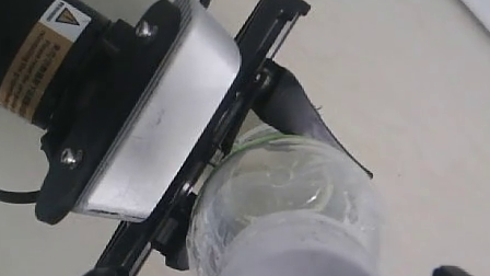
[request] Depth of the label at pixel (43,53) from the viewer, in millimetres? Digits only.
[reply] 208
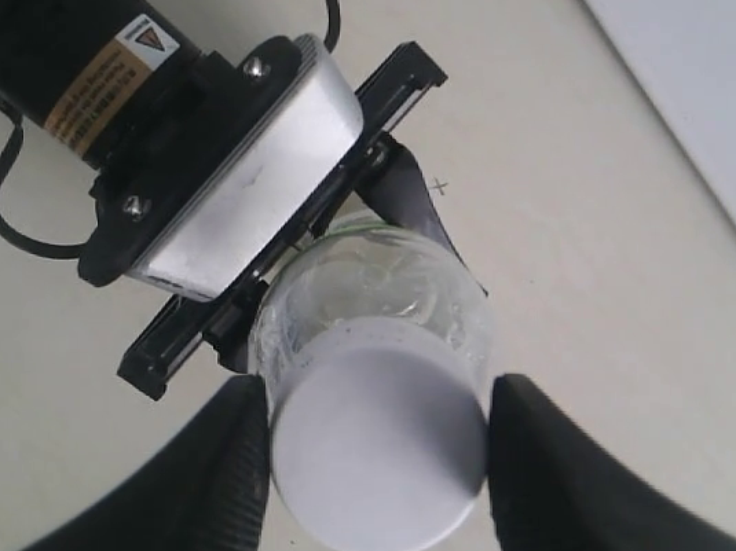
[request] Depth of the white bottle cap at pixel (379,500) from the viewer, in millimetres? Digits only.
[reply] 103
